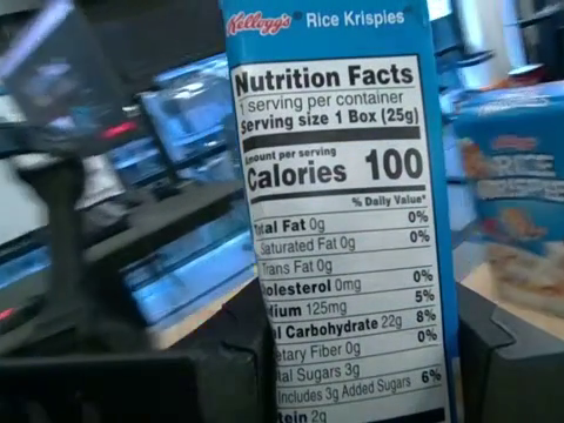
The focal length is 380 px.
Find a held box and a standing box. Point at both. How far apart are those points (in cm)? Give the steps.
Held box: at (340, 212), depth ≈ 6.9 cm
Standing box: at (557, 200), depth ≈ 18.4 cm
Difference across the image ≈ 11.2 cm
Depth difference = 18.4 - 6.9 = 11.5 cm
Total distance = √(difference across the image² + depth difference²) = √(11.2² + 11.5²) = 16.1 cm
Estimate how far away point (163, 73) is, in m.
3.103
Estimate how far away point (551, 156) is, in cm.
17.6
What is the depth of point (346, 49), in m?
0.070
